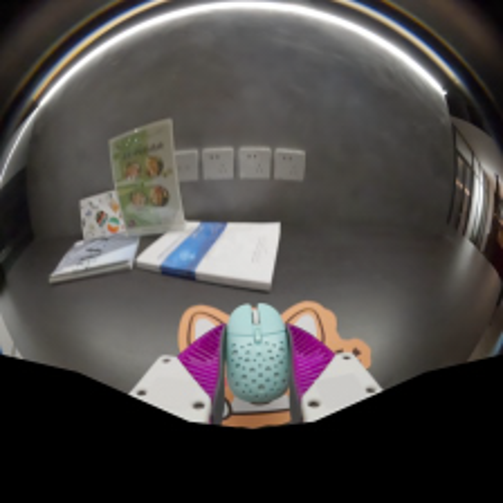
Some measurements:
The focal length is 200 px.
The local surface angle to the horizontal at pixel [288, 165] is 88 degrees.
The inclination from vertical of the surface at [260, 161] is 1 degree.
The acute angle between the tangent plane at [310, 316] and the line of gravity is 88 degrees.
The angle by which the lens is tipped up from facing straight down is 60 degrees.
